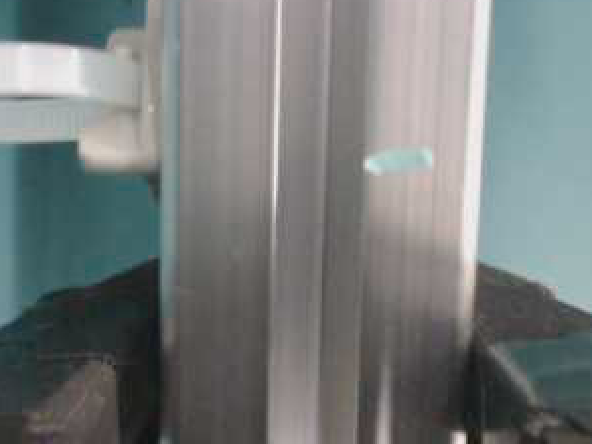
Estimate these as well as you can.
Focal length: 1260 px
[INFO] point <502, 206> camera distance: 21.6 cm.
[INFO] proximity winner point <565, 32> vs point <229, 336>: Point <229, 336>.
[INFO] point <427, 119> depth value: 11.1 cm.
[INFO] point <371, 243> range from camera: 11.2 cm.
[INFO] range to point <79, 223>: 21.4 cm.
[INFO] camera depth of point <383, 257>: 11.3 cm.
